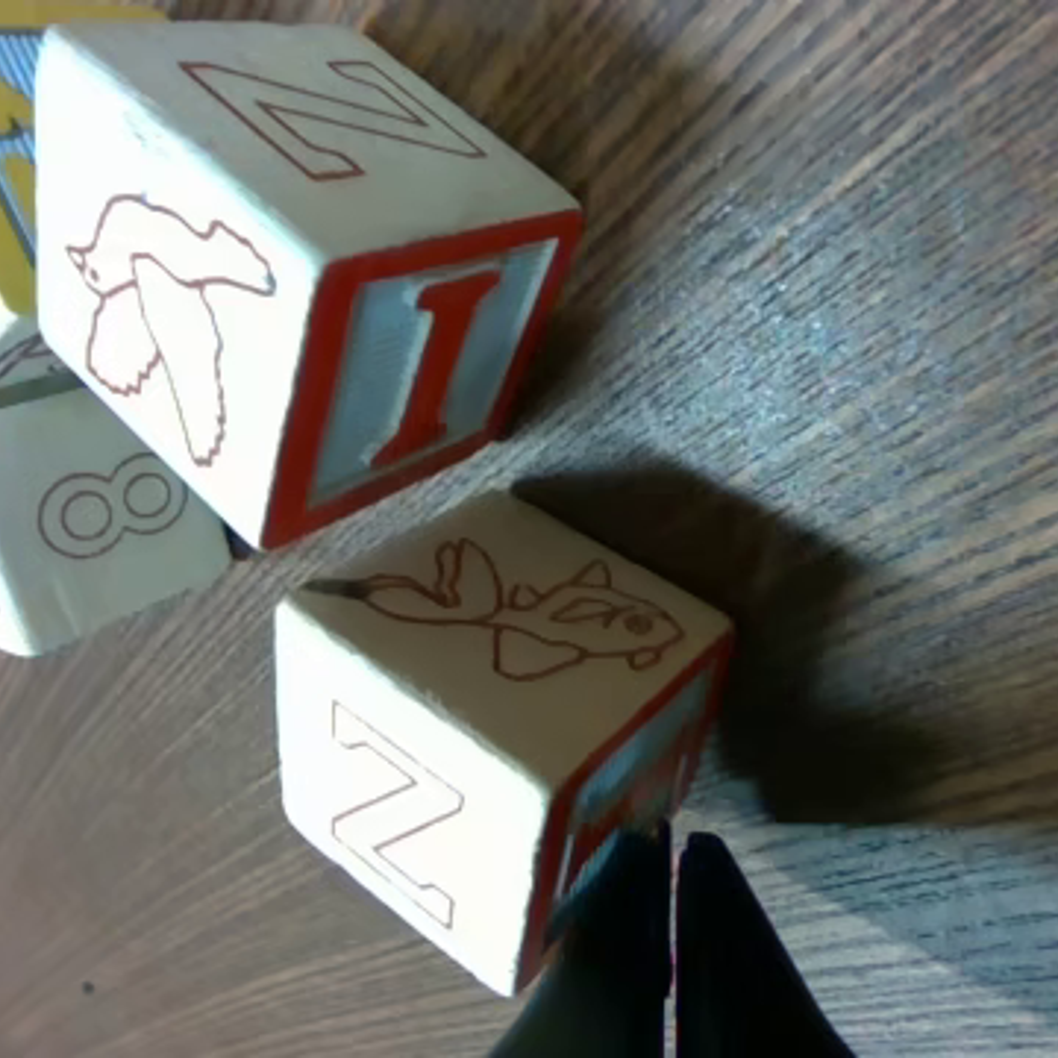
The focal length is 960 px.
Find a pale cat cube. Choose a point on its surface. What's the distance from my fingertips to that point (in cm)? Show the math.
Where the fingertips would meet: at (670, 876), depth ≈ 9.5 cm
Pale cat cube: at (501, 665), depth ≈ 7.6 cm
Forward = object depth − fingertip depth = 7.6 − 9.5 = -1.9 cm
Right of the fingertips ≈ -1.3 cm
Down from the fingertips ≈ -2.4 cm
Straight-line distance = √(forward² + right² + down²) = √((-1.9)² + (-1.3)² + (-2.4)²) = 3.3 cm
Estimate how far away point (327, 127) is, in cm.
7.3
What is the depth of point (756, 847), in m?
0.103
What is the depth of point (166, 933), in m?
0.222
